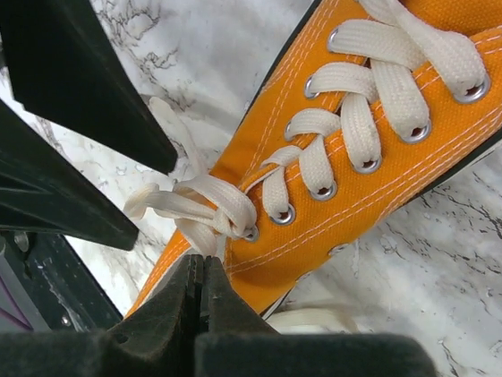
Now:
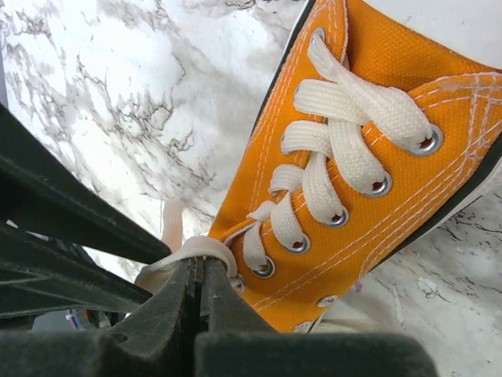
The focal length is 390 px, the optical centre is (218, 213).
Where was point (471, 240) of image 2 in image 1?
[439, 208]
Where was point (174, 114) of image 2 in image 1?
[159, 25]
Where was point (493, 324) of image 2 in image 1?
[436, 281]
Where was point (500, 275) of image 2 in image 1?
[455, 241]
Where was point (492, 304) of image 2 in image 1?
[440, 264]
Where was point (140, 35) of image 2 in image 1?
out of view
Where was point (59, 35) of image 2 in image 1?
out of view
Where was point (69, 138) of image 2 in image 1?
hidden
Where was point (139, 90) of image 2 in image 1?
out of view
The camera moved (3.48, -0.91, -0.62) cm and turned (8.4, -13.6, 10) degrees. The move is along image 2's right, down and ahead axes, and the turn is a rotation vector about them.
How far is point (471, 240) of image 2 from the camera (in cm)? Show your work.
In image 1: (439, 208)
Lens distortion: small
With the camera's turn undone = (439, 208) rotated by (-8.4, 13.6, -10) degrees = (584, 215)
Shift in x = 584 − 471 = 113 px
Pixels from centre = 584 − 218 = 366 px
Depth = (focal length × move right − pixels from centre × move ahead) ÷ shift = (390 × 3.48 − 366 × (-0.62)) ÷ 113 = (1357.2 − (-226.92)) ÷ 113 = 1584.12 ÷ 113 = 14.0 cm
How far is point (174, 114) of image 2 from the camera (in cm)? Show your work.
In image 1: (159, 25)
Lens distortion: small
With the camera's turn undone = (159, 25) rotated by (-8.4, 13.6, -10) degrees = (228, 98)
Shift in x = 228 − 174 = 54 px
Pixels from centre = 228 − 218 = 10 px
Depth = (focal length × move right − pixels from centre × move ahead) ÷ shift = (390 × 3.48 − 10 × (-0.62)) ÷ 54 = (1357.2 − (-6.2)) ÷ 54 = 1363.4 ÷ 54 = 25.2 cm
